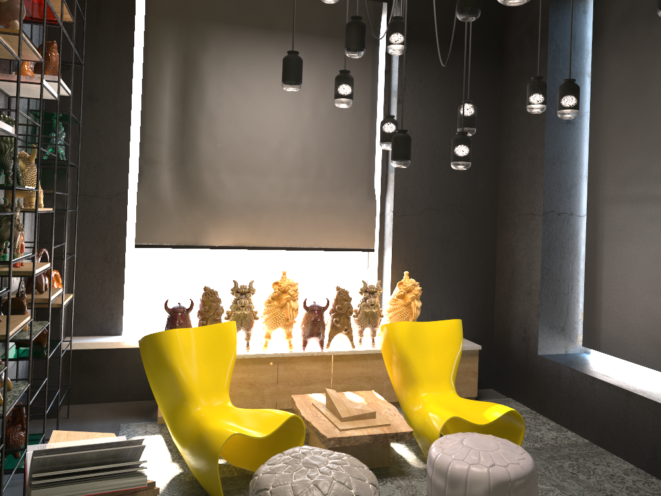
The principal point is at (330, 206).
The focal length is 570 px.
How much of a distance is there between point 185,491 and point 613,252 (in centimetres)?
370

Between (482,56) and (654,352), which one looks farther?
(482,56)

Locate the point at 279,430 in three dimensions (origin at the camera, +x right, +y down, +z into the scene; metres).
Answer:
(-0.33, 1.42, 3.63)

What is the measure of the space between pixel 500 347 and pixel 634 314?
134 cm

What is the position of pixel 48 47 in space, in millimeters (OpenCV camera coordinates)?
(-1775, -1002, 3596)

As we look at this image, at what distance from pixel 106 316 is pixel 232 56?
2.48 m

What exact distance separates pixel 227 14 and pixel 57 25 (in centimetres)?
186

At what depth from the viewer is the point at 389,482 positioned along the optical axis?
3534mm

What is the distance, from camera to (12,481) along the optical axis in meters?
3.39

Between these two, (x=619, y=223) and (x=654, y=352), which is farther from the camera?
(x=619, y=223)

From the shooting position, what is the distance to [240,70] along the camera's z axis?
5090 millimetres

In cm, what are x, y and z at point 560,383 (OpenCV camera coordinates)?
(187, 144, 464)

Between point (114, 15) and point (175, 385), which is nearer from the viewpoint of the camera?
point (175, 385)

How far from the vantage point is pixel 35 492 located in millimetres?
1968

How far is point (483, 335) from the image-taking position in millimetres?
5553

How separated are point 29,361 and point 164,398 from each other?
90 cm

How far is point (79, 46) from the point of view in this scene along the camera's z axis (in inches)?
186

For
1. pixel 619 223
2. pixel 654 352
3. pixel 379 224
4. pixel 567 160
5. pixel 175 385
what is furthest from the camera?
pixel 379 224

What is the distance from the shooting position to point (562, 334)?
197 inches

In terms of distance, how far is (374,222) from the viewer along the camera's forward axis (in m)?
5.46

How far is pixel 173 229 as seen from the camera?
493cm

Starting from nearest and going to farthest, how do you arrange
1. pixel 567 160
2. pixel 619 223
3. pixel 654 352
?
1. pixel 654 352
2. pixel 619 223
3. pixel 567 160

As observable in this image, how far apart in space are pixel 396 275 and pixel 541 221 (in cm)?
137
